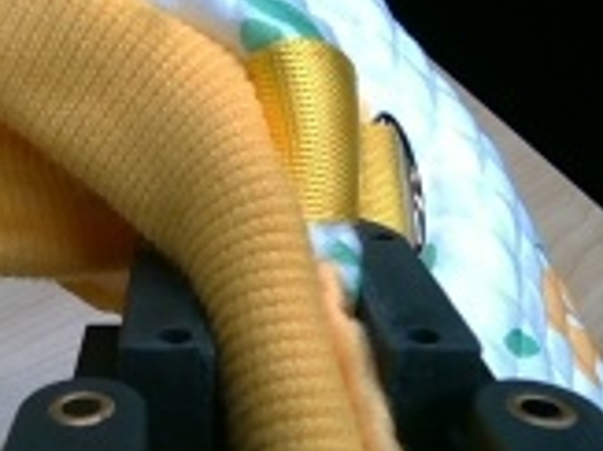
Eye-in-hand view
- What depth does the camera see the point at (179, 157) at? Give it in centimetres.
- 8.5 cm.
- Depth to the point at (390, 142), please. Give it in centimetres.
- 12.5 cm.
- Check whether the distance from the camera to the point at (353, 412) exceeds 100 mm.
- No.
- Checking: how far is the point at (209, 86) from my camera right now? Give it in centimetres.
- 8.5 cm.
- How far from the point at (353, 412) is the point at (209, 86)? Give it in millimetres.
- 36 mm.
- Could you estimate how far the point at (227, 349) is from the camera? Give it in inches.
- 3.2 in.
